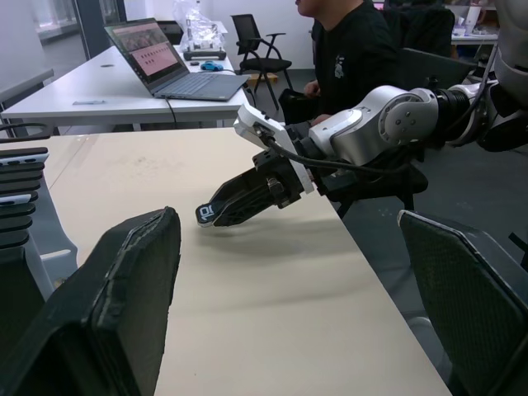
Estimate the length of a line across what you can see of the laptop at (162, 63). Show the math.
Actual size ~ 34.8 cm
Endpoints: (105, 28), (224, 101)
Size in the image = sqrt((224 - 105)**2 + (101 - 28)**2) = 140 px
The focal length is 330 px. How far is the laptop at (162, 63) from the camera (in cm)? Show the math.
Depth = focal length * actual size / size in the image = 330 * 34.8 / 140 = 82.0 cm
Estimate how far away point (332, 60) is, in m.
0.94
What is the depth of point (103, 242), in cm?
7.0
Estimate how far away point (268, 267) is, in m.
0.33
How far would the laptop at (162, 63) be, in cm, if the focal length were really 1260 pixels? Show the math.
Depth = focal length * actual size / size in the image = 1260 * 34.8 / 140 = 313.2 cm
